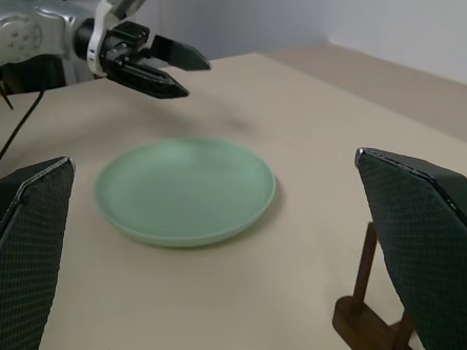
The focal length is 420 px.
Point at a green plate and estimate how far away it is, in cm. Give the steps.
Position in the image: (157, 177)
Edge pixels: (95, 192), (273, 192)
Apparent span = 273 - 95 = 178 px
True span ≈ 18.2 cm
Distance from the camera = focal length * true span / apparent span = 420 * 18.2 / 178 = 42.9 cm
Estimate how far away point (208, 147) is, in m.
0.52
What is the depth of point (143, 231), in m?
0.38
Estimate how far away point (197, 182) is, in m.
0.46
